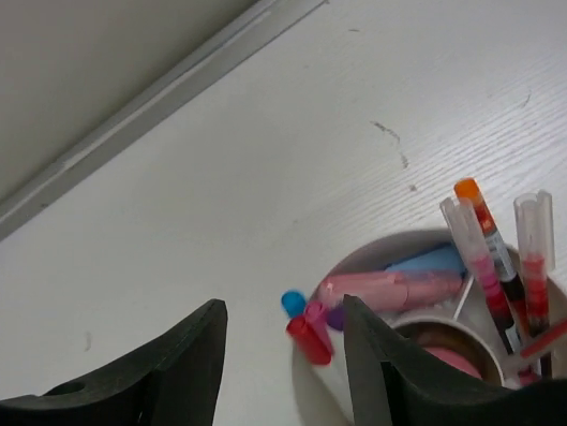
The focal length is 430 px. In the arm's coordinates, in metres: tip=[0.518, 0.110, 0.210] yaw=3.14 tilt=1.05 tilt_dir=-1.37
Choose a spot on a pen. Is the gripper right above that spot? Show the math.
Pen: at (460, 216)
Going straight down, the gripper lands at: (330, 307)
Error right in the image ≈ 0.061 m
Error up in the image ≈ 0.038 m
Image right, in the arm's axes = (cos(yaw), sin(yaw)) = (cos(3.14), sin(3.14)) = (-1.000, 0.002)
Image up, in the arm's axes = (-sin(yaw), cos(yaw)) = (-0.002, -1.000)
Move = error right × image right + error up × image up = 0.061 × (-1.000, 0.002) + 0.038 × (-0.002, -1.000) = (-0.061, -0.038) m
Goal = tip + move = (0.518, 0.110) + (-0.061, -0.038) = (0.457, 0.072) m
Distance to move = √((-0.061)² + (-0.038)²) = 0.072 m
Lined up (within 0.02 m)? 0.072 ≥ 0.02, so no
